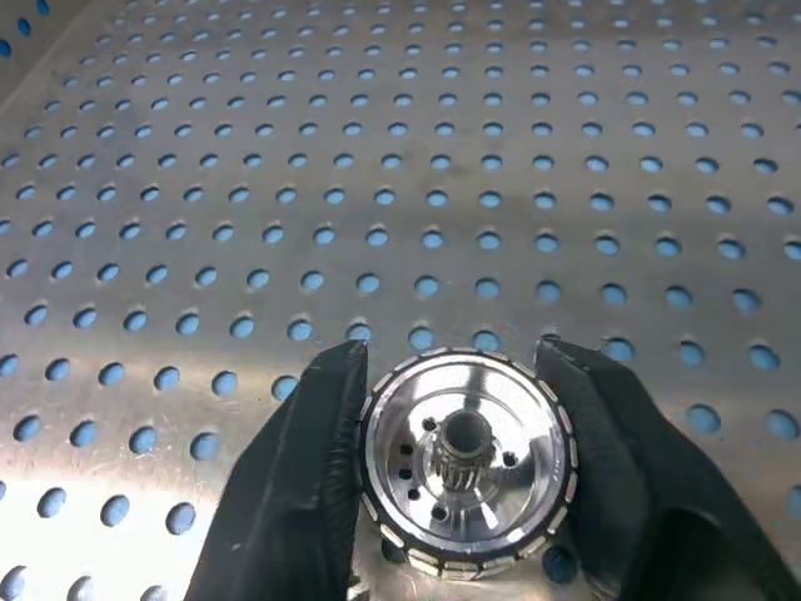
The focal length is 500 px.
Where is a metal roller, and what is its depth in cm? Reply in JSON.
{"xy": [464, 467], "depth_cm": 8.0}
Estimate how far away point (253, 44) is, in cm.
21.9
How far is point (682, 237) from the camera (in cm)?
14.5
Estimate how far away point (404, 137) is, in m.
0.18
